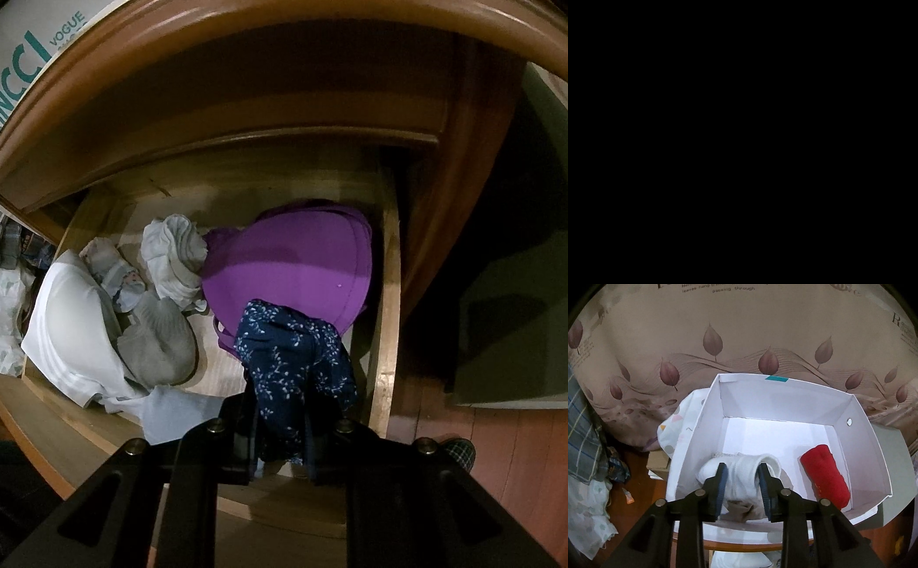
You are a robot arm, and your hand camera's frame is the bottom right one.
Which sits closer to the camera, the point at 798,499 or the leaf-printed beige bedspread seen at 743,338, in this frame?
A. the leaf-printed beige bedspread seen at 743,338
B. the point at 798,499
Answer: B.
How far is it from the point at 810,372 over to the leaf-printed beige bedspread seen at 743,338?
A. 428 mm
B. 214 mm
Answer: B.
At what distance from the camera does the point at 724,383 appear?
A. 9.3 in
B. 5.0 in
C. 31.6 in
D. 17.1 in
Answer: A.
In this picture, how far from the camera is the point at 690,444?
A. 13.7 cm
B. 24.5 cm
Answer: A.
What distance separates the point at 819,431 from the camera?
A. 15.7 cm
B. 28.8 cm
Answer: B.
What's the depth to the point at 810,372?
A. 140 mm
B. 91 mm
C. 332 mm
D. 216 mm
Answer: C.
